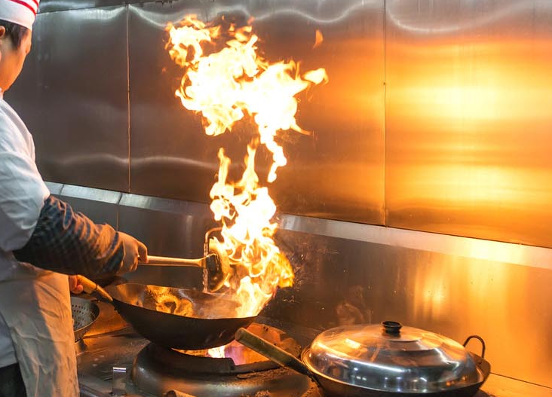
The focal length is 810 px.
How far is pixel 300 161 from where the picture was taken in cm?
314

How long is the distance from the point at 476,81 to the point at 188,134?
138cm

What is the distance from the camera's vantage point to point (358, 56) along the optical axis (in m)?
2.90

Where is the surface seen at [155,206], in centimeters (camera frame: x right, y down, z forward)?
(-55, 4, 369)

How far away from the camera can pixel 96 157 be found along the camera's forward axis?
4.01 metres

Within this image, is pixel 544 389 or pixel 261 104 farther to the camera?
pixel 261 104

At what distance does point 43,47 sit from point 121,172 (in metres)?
0.94

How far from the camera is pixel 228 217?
338 cm

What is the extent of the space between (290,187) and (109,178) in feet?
3.81

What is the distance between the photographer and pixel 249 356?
2.61 m

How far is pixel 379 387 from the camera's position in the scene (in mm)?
1986

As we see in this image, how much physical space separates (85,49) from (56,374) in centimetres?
219

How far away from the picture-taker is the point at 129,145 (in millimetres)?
3829

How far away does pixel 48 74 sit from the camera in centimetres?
424

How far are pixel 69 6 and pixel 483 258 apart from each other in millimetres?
2546

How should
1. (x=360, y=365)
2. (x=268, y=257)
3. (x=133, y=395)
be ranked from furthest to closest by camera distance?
(x=268, y=257) > (x=133, y=395) > (x=360, y=365)

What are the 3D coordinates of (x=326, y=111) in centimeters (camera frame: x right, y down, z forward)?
(18, -32, 303)

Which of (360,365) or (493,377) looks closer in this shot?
(360,365)

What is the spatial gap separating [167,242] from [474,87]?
5.29ft

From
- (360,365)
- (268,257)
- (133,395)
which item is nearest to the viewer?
(360,365)

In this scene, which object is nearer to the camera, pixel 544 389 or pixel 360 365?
pixel 360 365

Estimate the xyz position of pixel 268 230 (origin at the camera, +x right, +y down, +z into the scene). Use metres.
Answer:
(-0.03, 0.13, 3.22)

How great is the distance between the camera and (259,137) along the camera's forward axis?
3250 mm
